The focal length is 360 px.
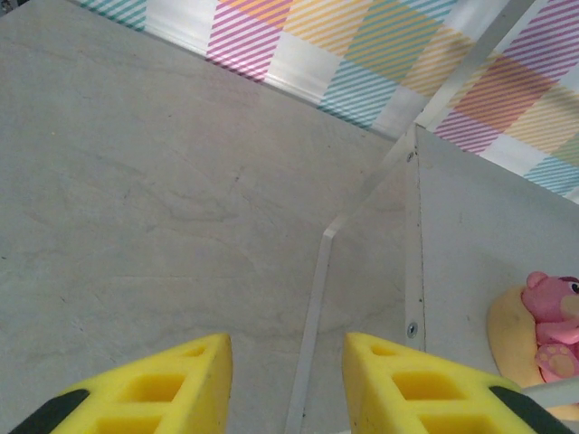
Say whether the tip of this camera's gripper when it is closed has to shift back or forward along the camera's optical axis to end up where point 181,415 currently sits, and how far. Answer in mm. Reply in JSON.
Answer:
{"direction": "back", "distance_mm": 37}

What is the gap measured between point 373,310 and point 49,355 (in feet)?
0.90

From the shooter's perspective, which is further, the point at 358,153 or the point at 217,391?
the point at 358,153

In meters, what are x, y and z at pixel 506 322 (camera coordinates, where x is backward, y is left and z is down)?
(-0.165, -0.104, 0.049)

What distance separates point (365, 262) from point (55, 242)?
29.4cm

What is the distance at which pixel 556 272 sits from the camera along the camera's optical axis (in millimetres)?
222

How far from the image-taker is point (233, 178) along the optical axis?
1.276 ft

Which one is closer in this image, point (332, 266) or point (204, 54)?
point (332, 266)

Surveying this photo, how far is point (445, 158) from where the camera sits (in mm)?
251

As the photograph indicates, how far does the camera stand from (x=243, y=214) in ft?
1.20

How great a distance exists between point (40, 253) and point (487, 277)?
314 mm

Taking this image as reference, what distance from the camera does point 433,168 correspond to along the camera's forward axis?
9.39 inches

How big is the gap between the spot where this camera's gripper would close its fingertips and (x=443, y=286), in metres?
0.12

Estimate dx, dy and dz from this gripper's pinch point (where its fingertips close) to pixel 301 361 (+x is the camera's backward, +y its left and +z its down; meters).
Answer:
(-0.207, -0.014, 0.086)

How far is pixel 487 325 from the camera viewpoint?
175 millimetres

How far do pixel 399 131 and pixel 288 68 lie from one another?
194mm

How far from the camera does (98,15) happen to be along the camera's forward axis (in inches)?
18.24

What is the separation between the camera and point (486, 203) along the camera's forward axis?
0.24 metres

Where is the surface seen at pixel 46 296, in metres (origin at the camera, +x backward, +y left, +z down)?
(-0.260, 0.176, 0.058)

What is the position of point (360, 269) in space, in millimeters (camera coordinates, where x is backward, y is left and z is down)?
(-380, -81, 55)

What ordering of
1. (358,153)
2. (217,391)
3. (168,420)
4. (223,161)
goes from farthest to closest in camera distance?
(358,153), (223,161), (217,391), (168,420)

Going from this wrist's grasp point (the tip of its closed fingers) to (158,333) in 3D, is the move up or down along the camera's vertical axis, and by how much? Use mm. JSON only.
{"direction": "down", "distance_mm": 54}

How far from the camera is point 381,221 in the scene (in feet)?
1.43

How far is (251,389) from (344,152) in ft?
1.06

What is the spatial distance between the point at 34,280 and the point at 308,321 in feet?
0.73

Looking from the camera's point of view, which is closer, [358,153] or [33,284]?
[33,284]

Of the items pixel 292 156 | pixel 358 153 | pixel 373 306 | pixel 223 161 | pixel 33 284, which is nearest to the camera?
pixel 33 284
